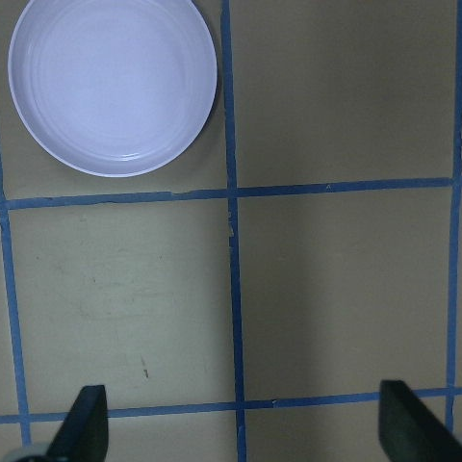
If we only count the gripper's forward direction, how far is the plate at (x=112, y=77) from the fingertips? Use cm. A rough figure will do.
31
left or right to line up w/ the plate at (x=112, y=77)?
left
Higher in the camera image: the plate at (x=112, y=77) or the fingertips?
the plate at (x=112, y=77)
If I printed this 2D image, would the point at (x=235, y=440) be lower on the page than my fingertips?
yes
